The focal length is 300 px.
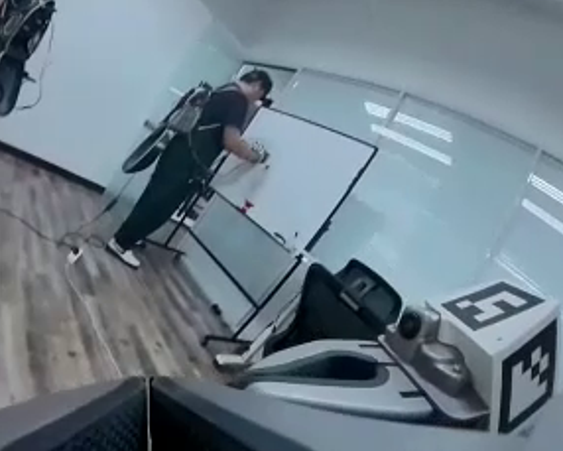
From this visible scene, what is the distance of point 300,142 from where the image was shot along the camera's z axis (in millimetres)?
2369

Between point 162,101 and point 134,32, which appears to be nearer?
point 134,32

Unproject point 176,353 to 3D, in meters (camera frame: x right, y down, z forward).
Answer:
(-0.556, 0.750, 1.561)

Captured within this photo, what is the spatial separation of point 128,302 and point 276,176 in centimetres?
144.2

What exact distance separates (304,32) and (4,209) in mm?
3414

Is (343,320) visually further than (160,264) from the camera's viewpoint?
No

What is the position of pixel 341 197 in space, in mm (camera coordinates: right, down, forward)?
(391, -176, 2056)

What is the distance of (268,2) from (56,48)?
2.706 metres

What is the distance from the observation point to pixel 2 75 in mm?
1261

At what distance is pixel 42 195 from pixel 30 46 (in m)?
1.245

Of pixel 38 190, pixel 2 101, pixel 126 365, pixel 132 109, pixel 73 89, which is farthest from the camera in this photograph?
pixel 132 109

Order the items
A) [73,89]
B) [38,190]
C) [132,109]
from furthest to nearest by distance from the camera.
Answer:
[132,109]
[73,89]
[38,190]

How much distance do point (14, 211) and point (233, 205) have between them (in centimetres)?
171.3

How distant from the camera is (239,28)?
333.7 centimetres

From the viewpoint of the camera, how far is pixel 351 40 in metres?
2.801

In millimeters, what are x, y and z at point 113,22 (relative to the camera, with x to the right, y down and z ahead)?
(-1447, -2072, 2274)

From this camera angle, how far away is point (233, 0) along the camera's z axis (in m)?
3.125

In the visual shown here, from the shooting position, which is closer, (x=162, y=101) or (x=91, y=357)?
(x=91, y=357)

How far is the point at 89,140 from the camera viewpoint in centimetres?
264.7

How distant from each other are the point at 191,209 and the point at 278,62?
6.255 ft

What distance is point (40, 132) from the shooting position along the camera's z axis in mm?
2217

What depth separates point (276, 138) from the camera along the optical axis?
249.9cm

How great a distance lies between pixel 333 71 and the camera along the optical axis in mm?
2812
